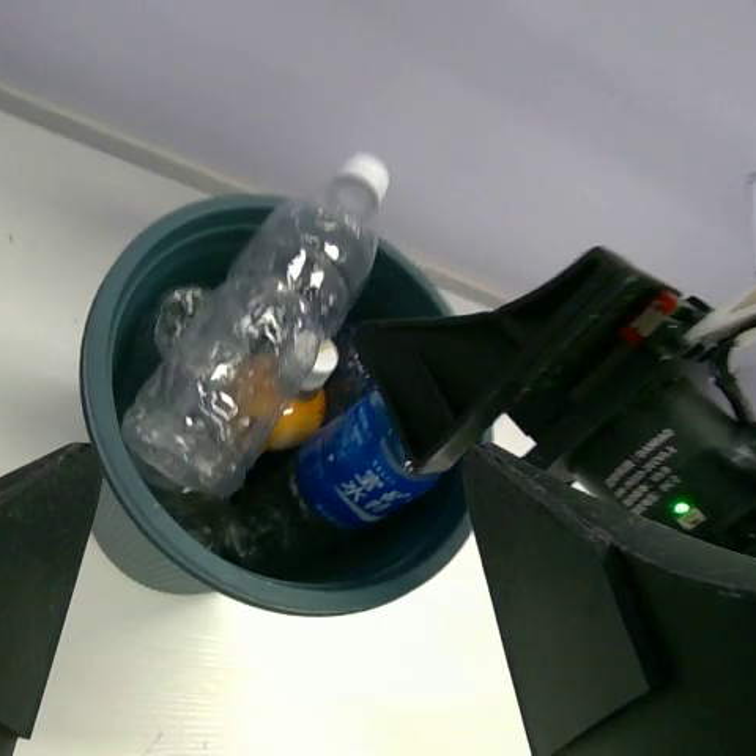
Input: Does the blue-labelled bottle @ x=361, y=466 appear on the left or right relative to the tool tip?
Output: Right.
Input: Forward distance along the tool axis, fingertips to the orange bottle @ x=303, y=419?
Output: 5.4 in.
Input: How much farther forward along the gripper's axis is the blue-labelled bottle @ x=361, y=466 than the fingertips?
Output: 3.7 in.
